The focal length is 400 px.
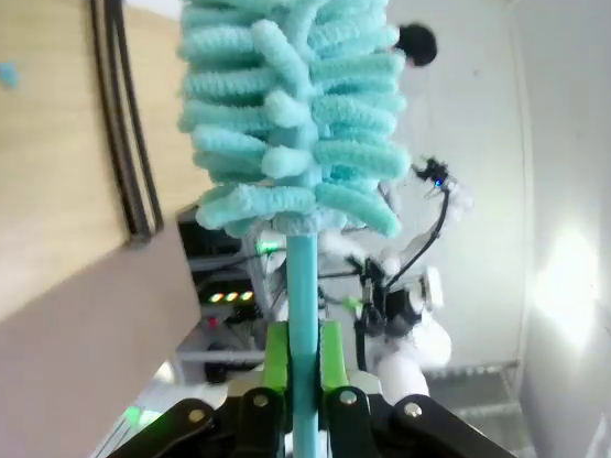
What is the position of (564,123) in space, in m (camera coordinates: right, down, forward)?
(2.406, -1.029, 3.098)

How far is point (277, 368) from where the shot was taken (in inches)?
4.60

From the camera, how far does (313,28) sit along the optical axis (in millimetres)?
103

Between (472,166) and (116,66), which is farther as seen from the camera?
(472,166)

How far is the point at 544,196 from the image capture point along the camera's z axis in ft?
12.18

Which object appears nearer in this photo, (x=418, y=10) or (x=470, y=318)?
(x=418, y=10)

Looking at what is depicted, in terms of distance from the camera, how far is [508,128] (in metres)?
4.04

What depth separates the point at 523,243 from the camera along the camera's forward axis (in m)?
4.27

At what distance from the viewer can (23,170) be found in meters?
0.18

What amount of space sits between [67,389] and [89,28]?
0.55 m

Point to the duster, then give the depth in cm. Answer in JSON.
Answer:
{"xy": [291, 97], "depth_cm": 10.3}

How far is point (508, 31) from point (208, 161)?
4934mm

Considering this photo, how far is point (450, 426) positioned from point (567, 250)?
13.302 feet

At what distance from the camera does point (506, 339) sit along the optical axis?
182.56 inches

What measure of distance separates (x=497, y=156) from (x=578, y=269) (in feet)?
5.36

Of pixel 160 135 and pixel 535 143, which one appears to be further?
pixel 535 143

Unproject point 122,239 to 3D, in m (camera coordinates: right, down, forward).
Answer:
(-0.132, 0.006, 0.267)

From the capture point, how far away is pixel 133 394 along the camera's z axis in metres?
0.68
